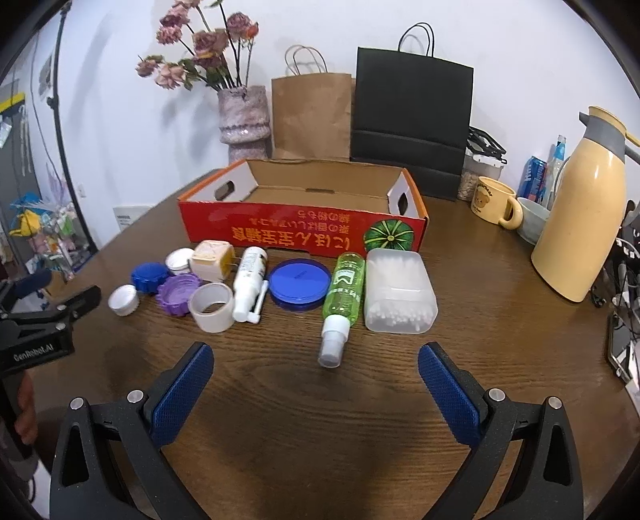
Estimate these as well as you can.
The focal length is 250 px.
How much distance lies between the red cardboard box at pixel <325, 208> and the blue round lid at pixel <299, 280>, point to point? Roughly is fine.
=> 0.08 m
Verify: width of the green spray bottle > 0.019 m? Write 1 for yes and 0 for no.
=> 1
the red cardboard box vs the mug at pixel <494, 201>, which is further away
=> the mug
